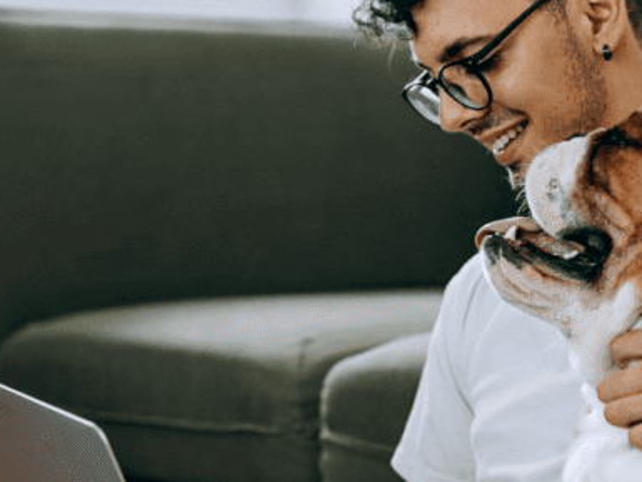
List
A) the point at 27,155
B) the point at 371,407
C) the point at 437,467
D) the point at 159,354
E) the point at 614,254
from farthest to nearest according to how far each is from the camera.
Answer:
the point at 27,155 → the point at 159,354 → the point at 371,407 → the point at 437,467 → the point at 614,254

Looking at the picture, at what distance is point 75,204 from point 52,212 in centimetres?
5

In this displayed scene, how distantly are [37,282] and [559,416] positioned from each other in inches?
67.3

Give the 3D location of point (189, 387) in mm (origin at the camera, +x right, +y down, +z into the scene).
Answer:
(-204, 230, 2282)

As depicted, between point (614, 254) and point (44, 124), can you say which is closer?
point (614, 254)

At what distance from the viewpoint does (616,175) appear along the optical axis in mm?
1069

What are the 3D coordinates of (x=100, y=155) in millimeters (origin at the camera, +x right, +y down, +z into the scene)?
(-427, -166, 2883)

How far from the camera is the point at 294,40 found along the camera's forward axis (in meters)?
3.06

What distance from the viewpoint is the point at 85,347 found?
2.54 m

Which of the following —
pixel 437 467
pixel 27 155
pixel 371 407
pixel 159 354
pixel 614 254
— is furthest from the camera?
pixel 27 155

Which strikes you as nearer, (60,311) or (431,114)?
(431,114)

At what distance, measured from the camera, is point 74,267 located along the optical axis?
9.41ft

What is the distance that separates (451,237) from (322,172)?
0.99ft

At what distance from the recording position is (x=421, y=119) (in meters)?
2.99

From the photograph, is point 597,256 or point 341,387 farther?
point 341,387

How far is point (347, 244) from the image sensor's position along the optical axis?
9.76 feet

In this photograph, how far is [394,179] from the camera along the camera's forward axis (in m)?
2.99

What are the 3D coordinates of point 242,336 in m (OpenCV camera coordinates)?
(-0.12, 0.15, 2.30)

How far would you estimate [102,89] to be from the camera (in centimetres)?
291

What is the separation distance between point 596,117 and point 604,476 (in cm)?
45

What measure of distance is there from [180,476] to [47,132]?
844 millimetres

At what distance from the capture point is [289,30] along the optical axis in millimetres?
3102

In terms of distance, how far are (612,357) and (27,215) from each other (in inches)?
75.9
